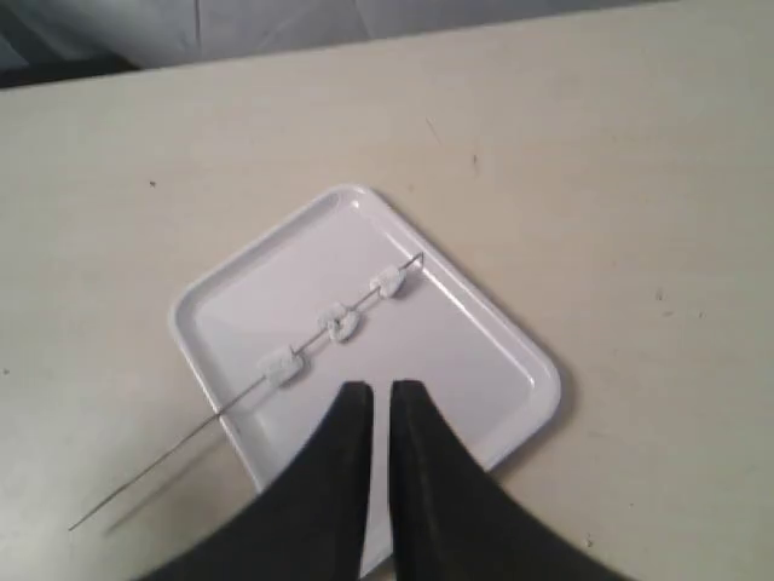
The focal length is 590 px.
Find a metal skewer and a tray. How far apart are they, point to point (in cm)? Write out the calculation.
Metal skewer: at (235, 400), depth: about 42.4 cm
Tray: at (442, 335), depth: about 41.4 cm
Difference in the image plane: about 15.3 cm
Depth difference = 42.4 - 41.4 = 1.0 cm
Distance = sqrt(difference in the image plane^2 + depth difference^2) = sqrt(15.3^2 + 1.0^2) = 15.3 cm
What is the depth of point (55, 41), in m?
1.09
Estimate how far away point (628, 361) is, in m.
0.38
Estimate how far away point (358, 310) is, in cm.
44.2
